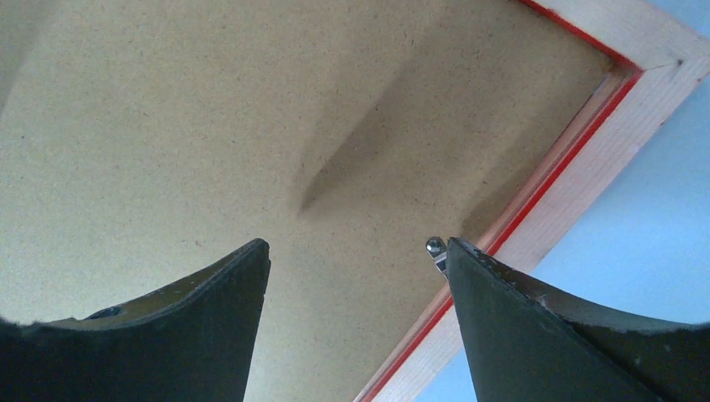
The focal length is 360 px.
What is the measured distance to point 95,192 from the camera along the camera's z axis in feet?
0.65

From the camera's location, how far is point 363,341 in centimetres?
19.0

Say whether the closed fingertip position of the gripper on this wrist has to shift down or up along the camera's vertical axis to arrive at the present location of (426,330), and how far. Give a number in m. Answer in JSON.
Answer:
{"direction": "down", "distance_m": 0.047}

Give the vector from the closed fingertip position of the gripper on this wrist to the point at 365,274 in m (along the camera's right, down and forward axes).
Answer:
(0.004, 0.018, 0.029)

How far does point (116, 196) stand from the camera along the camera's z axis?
0.19m

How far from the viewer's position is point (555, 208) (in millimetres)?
149

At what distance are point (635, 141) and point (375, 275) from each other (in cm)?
12.0

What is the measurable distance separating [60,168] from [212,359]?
0.575ft

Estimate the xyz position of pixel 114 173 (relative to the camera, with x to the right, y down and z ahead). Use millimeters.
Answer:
(-130, -15, 190)

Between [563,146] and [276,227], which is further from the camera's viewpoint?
[276,227]

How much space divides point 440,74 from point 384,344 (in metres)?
0.14

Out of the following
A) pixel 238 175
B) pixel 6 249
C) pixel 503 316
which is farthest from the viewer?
pixel 6 249

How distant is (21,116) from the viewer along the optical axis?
0.19 meters

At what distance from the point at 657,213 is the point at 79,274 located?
0.994 feet

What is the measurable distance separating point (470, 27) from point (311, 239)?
116mm

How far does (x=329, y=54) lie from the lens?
0.487 feet

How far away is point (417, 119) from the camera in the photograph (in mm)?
151

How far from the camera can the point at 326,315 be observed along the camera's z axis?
0.19 m

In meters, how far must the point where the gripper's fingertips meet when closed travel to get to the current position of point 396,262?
0.03

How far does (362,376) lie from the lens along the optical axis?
0.20 m

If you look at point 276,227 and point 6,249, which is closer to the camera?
point 276,227

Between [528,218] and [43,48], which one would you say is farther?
[43,48]

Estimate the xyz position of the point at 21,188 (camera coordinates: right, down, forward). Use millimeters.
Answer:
(-195, -8, 206)

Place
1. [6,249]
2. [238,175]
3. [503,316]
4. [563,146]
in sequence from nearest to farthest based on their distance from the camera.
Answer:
1. [503,316]
2. [563,146]
3. [238,175]
4. [6,249]

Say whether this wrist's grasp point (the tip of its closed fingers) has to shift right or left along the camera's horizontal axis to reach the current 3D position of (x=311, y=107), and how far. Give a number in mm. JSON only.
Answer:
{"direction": "left", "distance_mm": 20}

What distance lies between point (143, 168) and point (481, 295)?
17.3 centimetres

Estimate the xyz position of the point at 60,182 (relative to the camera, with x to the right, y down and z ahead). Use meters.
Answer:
(-0.167, -0.011, 0.200)
